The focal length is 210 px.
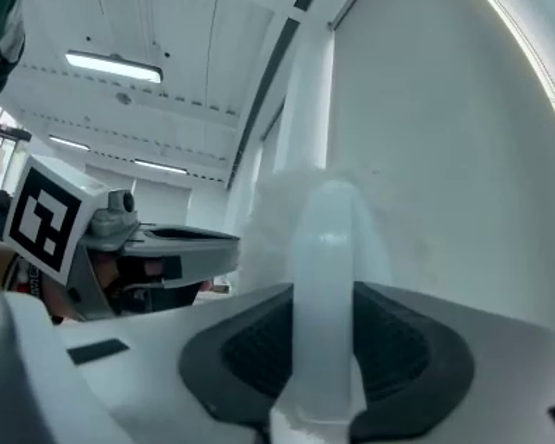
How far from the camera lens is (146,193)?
5.545 meters

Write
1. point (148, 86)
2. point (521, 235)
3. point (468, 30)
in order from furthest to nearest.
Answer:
point (148, 86), point (468, 30), point (521, 235)

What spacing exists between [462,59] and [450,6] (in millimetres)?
194

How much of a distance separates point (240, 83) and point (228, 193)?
3.961 metres

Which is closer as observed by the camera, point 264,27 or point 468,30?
point 468,30

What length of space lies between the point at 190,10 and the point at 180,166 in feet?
11.539

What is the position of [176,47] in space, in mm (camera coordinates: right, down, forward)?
(-1078, -1574, 1607)

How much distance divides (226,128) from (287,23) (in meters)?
1.716

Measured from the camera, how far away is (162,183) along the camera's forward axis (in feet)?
18.542

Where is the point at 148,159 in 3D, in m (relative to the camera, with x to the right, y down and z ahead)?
(-2.774, -1.182, 4.250)

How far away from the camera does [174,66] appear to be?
187.0cm

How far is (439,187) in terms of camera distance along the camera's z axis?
0.315 m

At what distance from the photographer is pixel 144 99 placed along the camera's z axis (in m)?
2.375

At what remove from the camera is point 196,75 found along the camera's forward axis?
77.75 inches

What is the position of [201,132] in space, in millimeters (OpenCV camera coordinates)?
(-1279, -1378, 3283)

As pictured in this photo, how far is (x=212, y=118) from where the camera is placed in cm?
261.2

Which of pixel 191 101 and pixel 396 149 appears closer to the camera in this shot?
pixel 396 149

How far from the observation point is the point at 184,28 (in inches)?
54.87

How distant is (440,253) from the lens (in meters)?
0.307

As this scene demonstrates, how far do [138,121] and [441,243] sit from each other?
4235 mm

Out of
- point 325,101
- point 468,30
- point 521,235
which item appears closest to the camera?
point 521,235

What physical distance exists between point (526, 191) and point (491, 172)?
6.6 cm

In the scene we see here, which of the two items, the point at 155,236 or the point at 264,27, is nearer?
the point at 155,236
